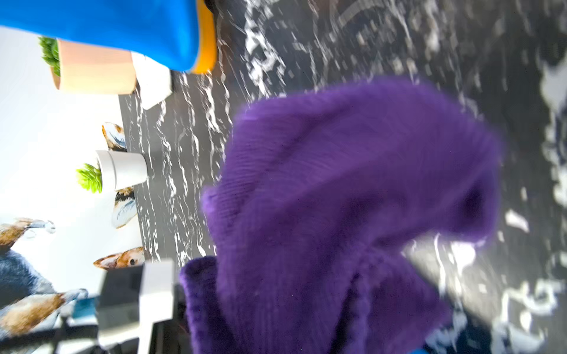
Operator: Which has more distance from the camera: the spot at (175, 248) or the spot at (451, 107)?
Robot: the spot at (175, 248)
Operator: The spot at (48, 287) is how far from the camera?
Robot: 0.531 m
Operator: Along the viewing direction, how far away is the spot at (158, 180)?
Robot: 0.445 m
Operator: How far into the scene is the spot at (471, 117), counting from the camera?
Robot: 0.133 m
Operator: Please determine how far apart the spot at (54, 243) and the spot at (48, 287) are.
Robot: 0.113 m
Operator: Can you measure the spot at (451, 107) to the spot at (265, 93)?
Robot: 0.172 m
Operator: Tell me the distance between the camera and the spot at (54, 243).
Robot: 0.527 m
